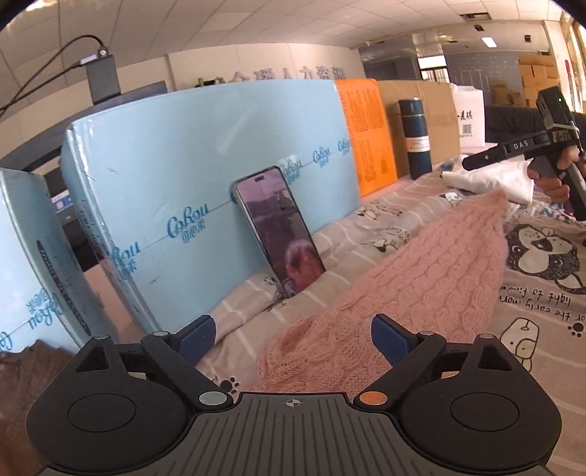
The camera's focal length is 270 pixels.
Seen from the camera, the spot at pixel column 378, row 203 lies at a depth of 0.544 m.
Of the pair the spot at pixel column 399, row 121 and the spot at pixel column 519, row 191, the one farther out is the spot at pixel column 399, row 121.
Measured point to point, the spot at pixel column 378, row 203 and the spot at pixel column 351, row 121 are 0.203 m apart.
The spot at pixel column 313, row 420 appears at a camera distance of 0.052 m.
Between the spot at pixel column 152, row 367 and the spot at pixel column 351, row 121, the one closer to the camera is the spot at pixel column 152, row 367.
